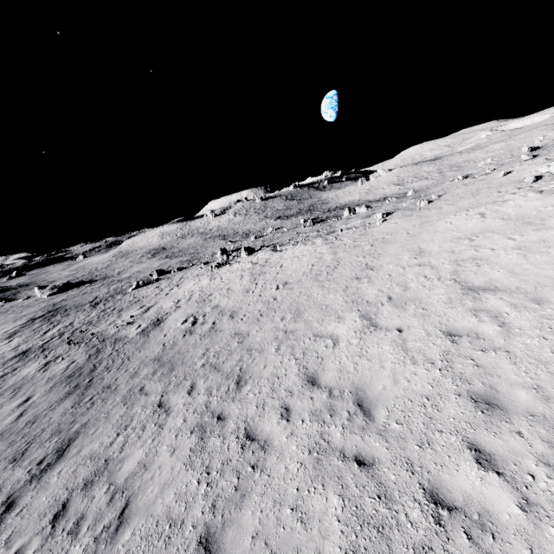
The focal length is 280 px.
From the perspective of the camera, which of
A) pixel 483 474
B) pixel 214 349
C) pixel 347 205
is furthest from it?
pixel 347 205

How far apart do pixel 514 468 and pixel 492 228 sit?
9765mm

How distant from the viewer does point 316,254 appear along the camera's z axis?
18.9 metres

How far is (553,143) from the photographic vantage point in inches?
653

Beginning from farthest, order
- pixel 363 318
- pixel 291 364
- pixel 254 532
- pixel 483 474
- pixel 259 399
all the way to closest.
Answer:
1. pixel 363 318
2. pixel 291 364
3. pixel 259 399
4. pixel 254 532
5. pixel 483 474

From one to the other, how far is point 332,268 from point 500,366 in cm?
966

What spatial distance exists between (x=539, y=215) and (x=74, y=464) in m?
17.5

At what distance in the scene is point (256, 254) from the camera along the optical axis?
30.4 m

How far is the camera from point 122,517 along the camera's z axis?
6027 mm

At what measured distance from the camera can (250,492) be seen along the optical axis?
219 inches

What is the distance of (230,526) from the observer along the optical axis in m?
5.10

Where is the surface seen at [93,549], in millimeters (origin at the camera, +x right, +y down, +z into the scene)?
(-3712, 5494, 5590)

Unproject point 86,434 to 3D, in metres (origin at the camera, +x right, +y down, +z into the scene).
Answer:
(-6.37, 5.25, 9.25)

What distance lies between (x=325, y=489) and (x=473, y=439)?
9.28ft

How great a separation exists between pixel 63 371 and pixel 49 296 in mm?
56047

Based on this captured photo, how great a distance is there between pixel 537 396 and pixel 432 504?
9.45ft

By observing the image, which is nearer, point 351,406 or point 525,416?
point 525,416

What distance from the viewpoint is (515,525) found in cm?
379

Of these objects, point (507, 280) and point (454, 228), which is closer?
point (507, 280)

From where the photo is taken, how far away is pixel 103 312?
1145 inches

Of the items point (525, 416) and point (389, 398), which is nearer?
point (525, 416)

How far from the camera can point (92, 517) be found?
6.28 metres

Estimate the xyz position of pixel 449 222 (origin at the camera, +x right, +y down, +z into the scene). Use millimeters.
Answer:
(8363, -2620, 13414)
